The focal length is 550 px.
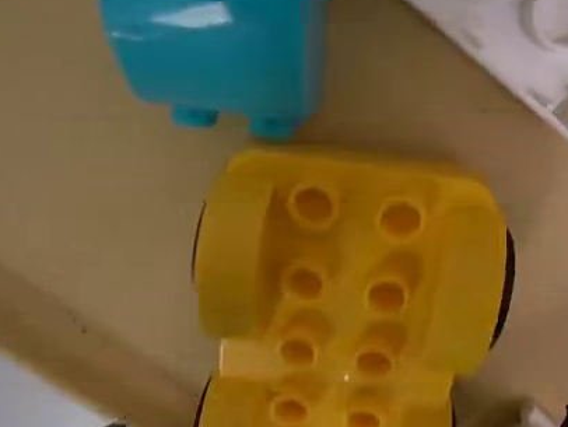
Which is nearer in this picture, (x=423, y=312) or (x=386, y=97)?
(x=423, y=312)

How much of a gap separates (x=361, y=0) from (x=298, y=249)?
0.170 ft

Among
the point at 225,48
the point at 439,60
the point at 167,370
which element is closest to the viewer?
the point at 225,48

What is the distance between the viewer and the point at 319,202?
97 millimetres

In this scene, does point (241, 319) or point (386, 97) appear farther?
point (386, 97)

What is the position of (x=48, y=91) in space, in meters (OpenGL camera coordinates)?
(-0.052, 0.027, -0.130)

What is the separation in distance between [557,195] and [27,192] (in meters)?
0.125

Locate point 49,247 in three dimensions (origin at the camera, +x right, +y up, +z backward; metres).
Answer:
(-0.059, -0.009, -0.145)

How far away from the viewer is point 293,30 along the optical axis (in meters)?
0.089

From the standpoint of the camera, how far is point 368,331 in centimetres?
10.0

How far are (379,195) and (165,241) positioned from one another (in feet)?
0.208

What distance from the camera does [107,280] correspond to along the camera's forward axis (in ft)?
0.478

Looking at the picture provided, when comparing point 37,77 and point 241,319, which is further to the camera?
point 37,77

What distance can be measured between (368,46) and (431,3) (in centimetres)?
1.7

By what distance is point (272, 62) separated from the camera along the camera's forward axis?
0.302 ft

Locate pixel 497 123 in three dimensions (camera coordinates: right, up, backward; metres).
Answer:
(0.045, 0.019, -0.113)

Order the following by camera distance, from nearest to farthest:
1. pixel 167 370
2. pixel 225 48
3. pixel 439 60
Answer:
pixel 225 48
pixel 439 60
pixel 167 370

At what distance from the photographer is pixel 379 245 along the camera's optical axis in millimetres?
97

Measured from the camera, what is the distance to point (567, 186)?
4.53 inches

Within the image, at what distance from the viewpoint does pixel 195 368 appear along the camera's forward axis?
5.92 inches

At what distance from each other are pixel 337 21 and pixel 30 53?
68 mm

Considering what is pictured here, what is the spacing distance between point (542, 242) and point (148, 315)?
0.101 metres

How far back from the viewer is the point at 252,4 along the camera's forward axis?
0.087m
